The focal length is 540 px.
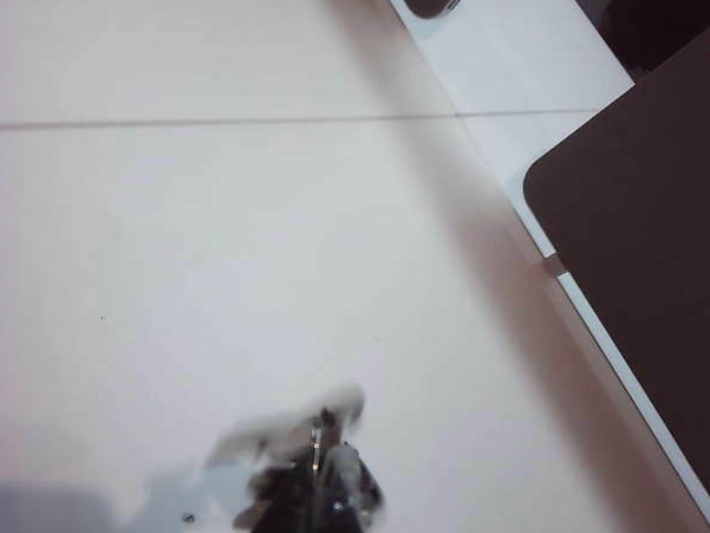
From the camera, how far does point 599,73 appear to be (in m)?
1.00

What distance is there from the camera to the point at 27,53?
331mm

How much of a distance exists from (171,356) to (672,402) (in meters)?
0.46

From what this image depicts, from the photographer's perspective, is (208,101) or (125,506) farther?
(208,101)

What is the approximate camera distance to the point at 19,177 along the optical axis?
295 mm

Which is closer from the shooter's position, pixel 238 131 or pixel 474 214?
pixel 238 131

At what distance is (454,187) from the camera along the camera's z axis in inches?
21.08

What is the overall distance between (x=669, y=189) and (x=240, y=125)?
36.5 cm

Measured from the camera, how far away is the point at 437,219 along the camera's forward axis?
1.622ft

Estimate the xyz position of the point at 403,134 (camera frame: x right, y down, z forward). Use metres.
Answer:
(0.048, -0.130, 0.525)

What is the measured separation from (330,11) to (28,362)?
0.44m

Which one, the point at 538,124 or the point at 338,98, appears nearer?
the point at 338,98

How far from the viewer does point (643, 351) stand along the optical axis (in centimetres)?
51.1

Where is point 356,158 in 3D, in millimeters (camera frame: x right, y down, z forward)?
(1, -94, 466)

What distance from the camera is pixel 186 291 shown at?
32.1 cm

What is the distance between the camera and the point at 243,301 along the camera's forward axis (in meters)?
0.34

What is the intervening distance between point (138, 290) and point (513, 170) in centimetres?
45.7

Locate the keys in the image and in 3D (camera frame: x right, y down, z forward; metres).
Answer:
[293,440], at (-0.036, 0.101, 0.317)
